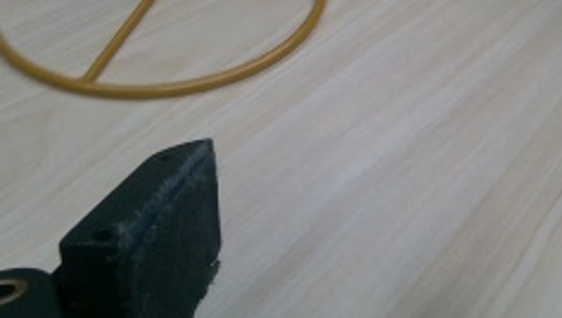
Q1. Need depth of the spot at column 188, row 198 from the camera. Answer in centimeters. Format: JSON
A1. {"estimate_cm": 8.8}

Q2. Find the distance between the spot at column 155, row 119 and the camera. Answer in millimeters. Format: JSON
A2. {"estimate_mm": 212}

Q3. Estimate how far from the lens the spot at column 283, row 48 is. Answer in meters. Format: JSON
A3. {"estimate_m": 0.233}

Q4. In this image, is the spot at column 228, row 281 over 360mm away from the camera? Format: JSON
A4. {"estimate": false}

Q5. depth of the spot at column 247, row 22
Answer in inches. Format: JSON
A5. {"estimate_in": 9.8}

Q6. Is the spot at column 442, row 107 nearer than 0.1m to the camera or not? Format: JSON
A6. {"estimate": false}

